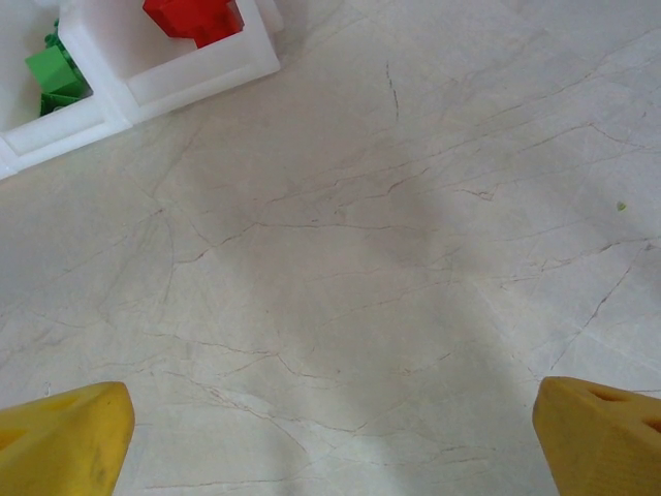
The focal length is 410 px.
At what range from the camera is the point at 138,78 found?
0.877 feet

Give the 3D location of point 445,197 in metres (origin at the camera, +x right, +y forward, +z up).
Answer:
(0.069, 0.232, 0.030)

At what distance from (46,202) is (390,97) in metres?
0.302

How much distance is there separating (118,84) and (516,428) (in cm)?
31.0

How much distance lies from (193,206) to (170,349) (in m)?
0.101

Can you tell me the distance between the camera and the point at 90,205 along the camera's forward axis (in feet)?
1.080

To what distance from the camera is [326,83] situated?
27.8 centimetres

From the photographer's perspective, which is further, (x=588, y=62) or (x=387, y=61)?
(x=387, y=61)

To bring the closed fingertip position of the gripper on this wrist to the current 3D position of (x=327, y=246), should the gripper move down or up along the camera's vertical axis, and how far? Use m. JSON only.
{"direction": "up", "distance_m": 0.037}

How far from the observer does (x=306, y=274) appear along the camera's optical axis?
25.1 cm

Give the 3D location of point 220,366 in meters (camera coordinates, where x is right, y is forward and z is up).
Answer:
(-0.067, 0.256, -0.074)

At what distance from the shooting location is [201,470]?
0.802 feet

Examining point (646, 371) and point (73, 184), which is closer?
point (646, 371)

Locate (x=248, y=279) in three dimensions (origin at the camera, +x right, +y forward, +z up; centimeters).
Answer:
(-5.0, 26.3, -1.9)

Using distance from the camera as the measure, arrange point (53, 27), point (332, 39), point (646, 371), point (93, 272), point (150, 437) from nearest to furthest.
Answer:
1. point (646, 371)
2. point (150, 437)
3. point (332, 39)
4. point (93, 272)
5. point (53, 27)

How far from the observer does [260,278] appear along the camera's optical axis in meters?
0.261

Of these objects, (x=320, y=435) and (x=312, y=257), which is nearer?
(x=320, y=435)

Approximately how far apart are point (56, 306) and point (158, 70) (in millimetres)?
199

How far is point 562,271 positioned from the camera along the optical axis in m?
0.203

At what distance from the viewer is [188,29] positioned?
290mm

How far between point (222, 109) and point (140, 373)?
19.8cm

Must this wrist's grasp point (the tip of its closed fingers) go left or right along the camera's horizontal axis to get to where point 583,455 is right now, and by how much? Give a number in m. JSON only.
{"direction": "right", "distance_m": 0.048}

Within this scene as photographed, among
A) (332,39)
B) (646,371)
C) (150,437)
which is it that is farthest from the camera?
(332,39)

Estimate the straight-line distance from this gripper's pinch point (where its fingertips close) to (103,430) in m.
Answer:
0.048

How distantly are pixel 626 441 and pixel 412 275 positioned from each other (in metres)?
0.163

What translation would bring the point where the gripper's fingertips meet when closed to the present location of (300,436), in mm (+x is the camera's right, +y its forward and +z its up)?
(-16, 136, -71)

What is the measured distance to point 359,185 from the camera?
25.2 cm
